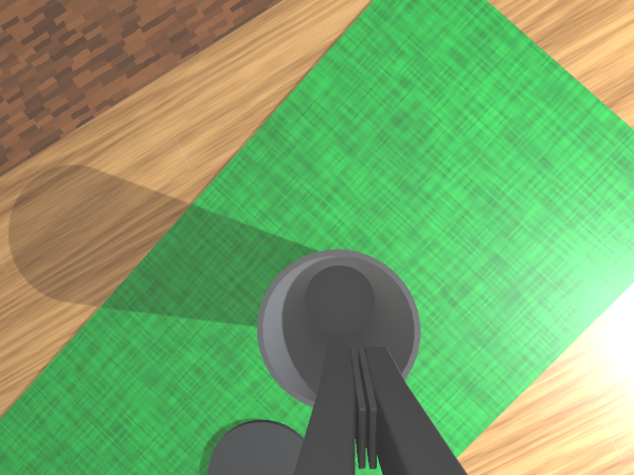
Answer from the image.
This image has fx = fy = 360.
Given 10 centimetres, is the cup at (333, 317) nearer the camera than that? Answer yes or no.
No.
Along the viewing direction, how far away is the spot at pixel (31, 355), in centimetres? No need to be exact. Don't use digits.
Twenty-nine centimetres.
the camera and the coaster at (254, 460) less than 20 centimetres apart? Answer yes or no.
No.
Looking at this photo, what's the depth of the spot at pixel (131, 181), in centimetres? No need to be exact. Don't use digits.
Twenty-eight centimetres.
